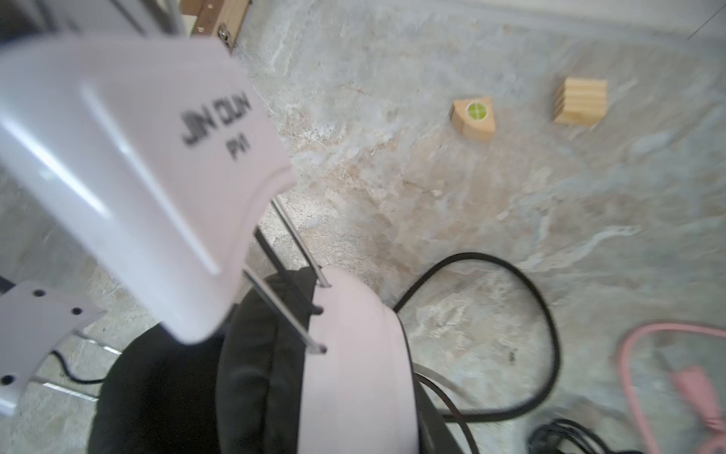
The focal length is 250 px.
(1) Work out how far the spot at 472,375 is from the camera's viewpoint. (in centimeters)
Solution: About 18.8 centimetres
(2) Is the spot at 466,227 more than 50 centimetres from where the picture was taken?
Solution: No
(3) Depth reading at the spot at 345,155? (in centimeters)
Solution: About 23.3 centimetres
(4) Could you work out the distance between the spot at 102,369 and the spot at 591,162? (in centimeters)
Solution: About 44.1 centimetres
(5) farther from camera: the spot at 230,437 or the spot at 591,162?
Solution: The spot at 591,162
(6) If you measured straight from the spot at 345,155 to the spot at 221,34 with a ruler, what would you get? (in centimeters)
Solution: About 16.9 centimetres
